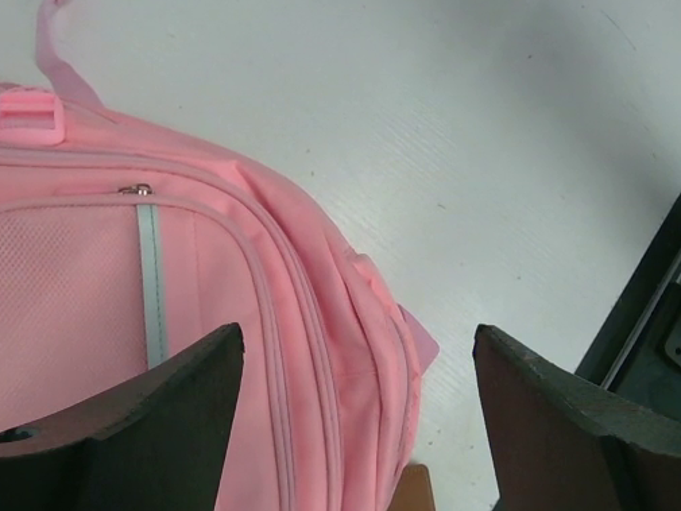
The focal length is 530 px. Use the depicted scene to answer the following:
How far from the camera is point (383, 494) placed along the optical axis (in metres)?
0.280

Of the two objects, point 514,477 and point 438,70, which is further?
point 438,70

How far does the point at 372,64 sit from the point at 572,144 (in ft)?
0.593

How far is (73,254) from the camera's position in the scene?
260 mm

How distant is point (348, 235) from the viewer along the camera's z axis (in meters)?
0.389

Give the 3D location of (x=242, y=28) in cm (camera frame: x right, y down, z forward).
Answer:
(-7.1, -16.3, 39.1)

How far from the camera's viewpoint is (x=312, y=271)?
0.303m

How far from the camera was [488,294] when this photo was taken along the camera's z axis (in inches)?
15.98

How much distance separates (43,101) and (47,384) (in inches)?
5.95

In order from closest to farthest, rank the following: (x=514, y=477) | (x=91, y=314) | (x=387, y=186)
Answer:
(x=514, y=477)
(x=91, y=314)
(x=387, y=186)

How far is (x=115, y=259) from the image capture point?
0.870 ft

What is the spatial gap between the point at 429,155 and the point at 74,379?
11.23 inches

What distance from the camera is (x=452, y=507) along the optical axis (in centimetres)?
37.7

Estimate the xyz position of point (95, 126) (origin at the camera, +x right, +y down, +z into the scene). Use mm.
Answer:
(-137, -72, 303)

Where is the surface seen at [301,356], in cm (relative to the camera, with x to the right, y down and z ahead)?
(-2.1, 5.4, 28.1)

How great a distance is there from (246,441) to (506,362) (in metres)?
0.175

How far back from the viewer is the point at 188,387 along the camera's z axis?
4.12 inches

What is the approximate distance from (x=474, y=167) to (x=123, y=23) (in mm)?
273

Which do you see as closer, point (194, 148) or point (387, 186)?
point (194, 148)

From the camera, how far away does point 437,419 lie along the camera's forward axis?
384 millimetres

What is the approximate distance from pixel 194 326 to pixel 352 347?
0.085 meters

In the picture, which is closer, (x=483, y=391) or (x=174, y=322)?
(x=483, y=391)

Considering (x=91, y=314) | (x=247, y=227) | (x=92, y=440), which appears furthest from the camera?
(x=247, y=227)
